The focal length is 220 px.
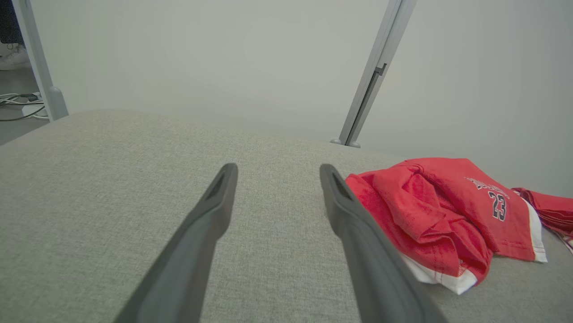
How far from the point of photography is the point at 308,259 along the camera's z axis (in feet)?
0.69

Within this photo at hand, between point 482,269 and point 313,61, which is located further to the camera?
point 313,61

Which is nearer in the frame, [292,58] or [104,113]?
[104,113]

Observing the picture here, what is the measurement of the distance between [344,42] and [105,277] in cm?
66.2

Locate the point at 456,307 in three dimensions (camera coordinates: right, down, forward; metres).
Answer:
(0.160, 0.142, 0.198)

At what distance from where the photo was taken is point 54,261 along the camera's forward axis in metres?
0.17

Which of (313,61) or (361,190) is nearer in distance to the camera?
(361,190)

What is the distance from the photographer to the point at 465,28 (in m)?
0.56

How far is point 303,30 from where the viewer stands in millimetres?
583

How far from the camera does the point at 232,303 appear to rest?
0.17m

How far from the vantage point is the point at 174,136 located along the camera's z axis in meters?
0.36

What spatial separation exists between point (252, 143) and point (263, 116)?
1.141 feet

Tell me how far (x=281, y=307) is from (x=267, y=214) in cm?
9.3

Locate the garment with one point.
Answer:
(438,211)

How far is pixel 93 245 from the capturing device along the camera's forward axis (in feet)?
0.61

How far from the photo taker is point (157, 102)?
27.70 inches

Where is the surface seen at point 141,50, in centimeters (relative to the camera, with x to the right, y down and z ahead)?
(-41.6, -30.7, 62.1)

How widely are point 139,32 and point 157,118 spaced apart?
1.198ft
